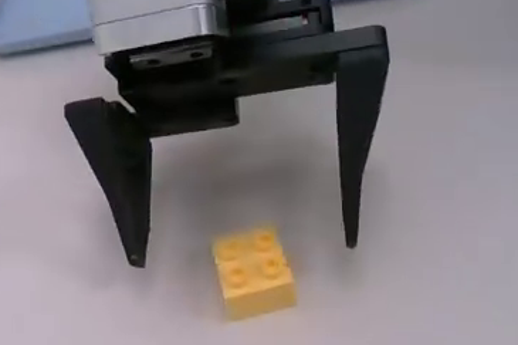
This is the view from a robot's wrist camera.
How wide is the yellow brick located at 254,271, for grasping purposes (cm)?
3.1 centimeters
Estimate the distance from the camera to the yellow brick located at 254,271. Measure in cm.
25.1 centimeters
